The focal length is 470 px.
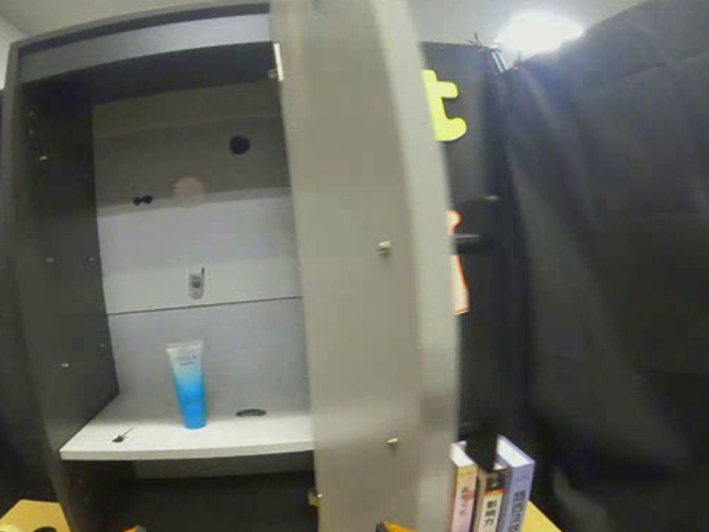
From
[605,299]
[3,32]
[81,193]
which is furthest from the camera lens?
[3,32]

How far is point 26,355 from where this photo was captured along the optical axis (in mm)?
449

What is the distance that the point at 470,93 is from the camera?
1.275 m

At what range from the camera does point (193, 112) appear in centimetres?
79.3

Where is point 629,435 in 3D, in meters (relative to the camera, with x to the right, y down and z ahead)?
(0.635, 0.391, 0.870)

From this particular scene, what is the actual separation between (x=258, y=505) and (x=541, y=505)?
0.807 metres

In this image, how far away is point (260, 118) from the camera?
81.5 centimetres

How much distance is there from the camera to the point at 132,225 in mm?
758

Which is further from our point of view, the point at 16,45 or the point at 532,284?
the point at 532,284

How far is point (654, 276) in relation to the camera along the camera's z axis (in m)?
0.875

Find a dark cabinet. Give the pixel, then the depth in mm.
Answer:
(55, 273), 558 mm

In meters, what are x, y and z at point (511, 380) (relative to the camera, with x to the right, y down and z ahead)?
(0.413, 0.320, 1.150)

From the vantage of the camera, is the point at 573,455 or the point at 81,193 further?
the point at 573,455

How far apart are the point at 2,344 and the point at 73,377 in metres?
0.512

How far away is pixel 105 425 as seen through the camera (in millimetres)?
566

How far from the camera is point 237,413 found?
2.052 ft

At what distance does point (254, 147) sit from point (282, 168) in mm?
68

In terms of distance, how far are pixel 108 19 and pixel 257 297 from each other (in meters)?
0.557
